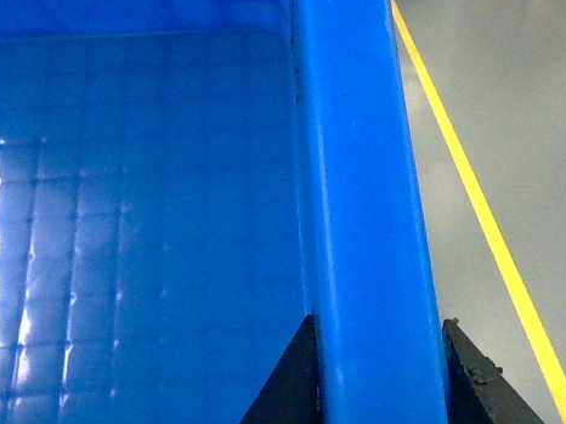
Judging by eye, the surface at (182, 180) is 25.0 cm from the camera.
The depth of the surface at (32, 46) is 28.7 cm.
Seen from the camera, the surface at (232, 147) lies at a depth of 25.4 cm.
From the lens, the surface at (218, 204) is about 24.4 cm away.
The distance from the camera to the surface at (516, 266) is 139.2 cm.
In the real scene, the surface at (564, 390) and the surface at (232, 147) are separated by 120.4 cm, point to point.
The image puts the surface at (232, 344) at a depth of 21.9 cm.
